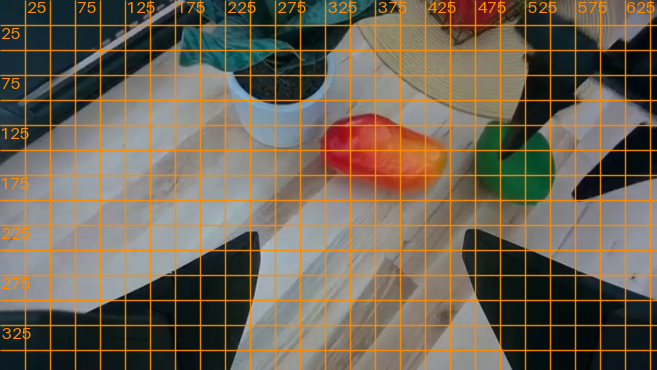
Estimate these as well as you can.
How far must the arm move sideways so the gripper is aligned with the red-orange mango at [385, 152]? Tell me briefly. It's 36 millimetres right.
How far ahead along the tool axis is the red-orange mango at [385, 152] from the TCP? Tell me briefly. The red-orange mango at [385, 152]: 189 millimetres.
